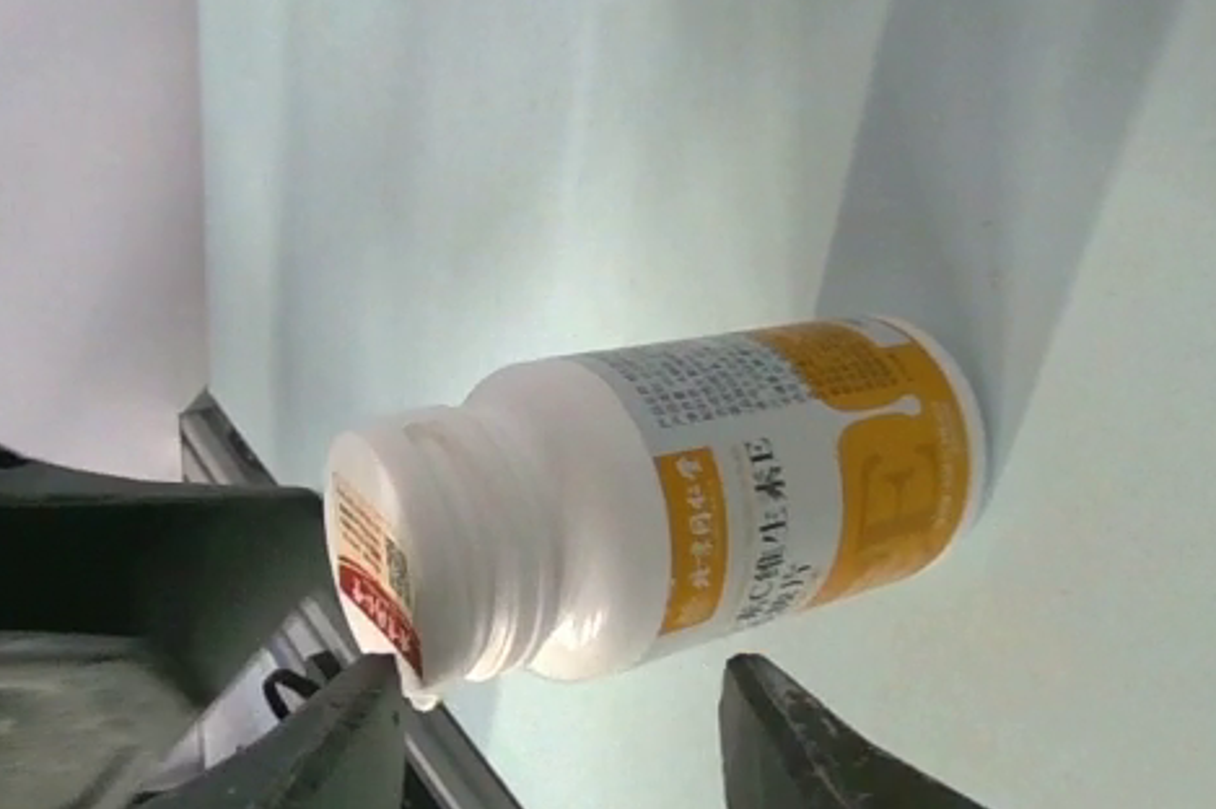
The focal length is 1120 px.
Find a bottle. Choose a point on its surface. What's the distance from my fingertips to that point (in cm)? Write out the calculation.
Where the fingertips would meet: pixel (562, 677), depth ≈ 14.9 cm
Bottle: pixel (667, 491), depth ≈ 15.6 cm
Forward = object depth − fingertip depth = 15.6 − 14.9 = 0.7 cm
Right of the fingertips ≈ 1.5 cm
Down from the fingertips ≈ -2.5 cm
Distance = √(forward² + right² + down²) = √(0.7² + 1.5² + (-2.5)²) = 3.0 cm
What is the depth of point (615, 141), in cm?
26.2
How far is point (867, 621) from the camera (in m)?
0.225
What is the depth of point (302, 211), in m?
0.433
